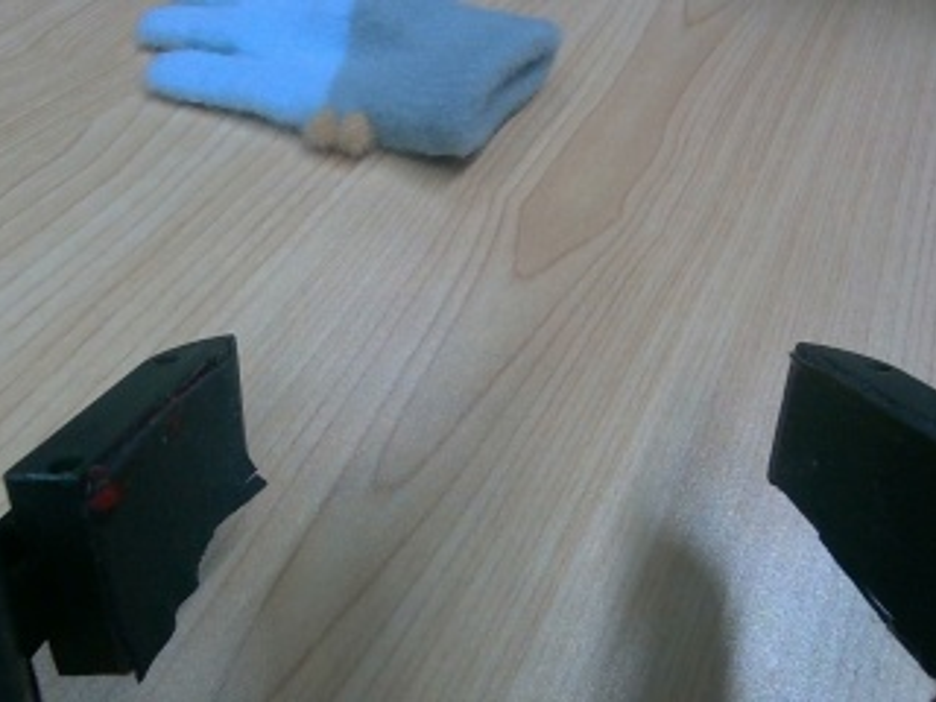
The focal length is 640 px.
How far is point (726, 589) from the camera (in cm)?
10.6
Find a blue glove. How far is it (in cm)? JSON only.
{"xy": [396, 74], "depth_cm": 16.6}
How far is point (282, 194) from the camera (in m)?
0.162
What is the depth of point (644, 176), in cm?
16.6
